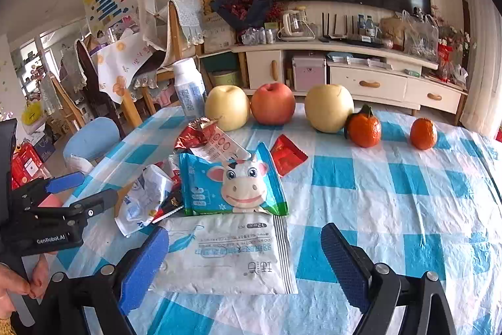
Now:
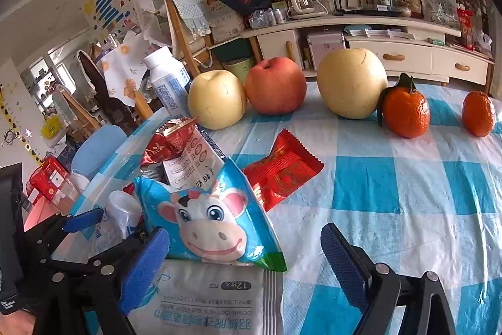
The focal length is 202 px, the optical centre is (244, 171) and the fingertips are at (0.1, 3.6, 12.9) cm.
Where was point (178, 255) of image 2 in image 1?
[214, 208]
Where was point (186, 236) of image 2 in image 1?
[226, 191]
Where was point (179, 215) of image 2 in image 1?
[226, 175]
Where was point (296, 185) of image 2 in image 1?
[290, 168]
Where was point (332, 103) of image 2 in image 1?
[313, 121]
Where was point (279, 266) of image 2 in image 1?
[284, 212]
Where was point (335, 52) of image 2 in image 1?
[319, 86]
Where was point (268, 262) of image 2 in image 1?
[276, 209]
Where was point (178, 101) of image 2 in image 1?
[195, 104]
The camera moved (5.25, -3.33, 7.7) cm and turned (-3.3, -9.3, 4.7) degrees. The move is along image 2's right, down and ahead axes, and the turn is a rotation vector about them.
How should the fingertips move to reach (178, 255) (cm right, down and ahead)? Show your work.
Same point in image 1: (214, 208)
Lens distortion: large, but it has little effect on this depth
Without the rotation = (214, 208) rotated by (3.3, 9.3, -4.7) degrees = (250, 197)
Parallax in x = 250 − 178 = 72 px
Pixels from centre = 250 − 244 = 6 px
Depth = (focal length × move right − pixels from centre × move ahead) / parallax = (202 × 5.25 − 6 × 7.7) / 72 = (1060.5 − 46.2) / 72 = 1014.3 / 72 = 14.1 cm
Right of the camera ≈ -5.0 cm
Down from the camera ≈ 6.4 cm
Offset = (right, down, depth) − fingertips = (-5.0, 6.4, 14.1) − (0.1, 3.6, 12.9) = (-5.1, 2.8, 1.2) cm
Between the fingers? no
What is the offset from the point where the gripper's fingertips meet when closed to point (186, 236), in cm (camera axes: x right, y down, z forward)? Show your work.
Same point in image 1: (226, 191)
Lens distortion: small
Without the rotation = (226, 191) rotated by (3.3, 9.3, -4.7) degrees = (260, 179)
Parallax in x = 260 − 186 = 74 px
Pixels from centre = 260 − 244 = 16 px
Depth = (focal length × move right − pixels from centre × move ahead) / parallax = (202 × 5.25 − 16 × 7.7) / 74 = (1060.5 − 123.2) / 74 = 937.3 / 74 = 12.7 cm
Right of the camera ≈ -3.9 cm
Down from the camera ≈ 4.4 cm
Offset = (right, down, depth) − fingertips = (-3.9, 4.4, 12.7) − (0.1, 3.6, 12.9) = (-4.0, 0.8, -0.2) cm
Between the fingers? maybe
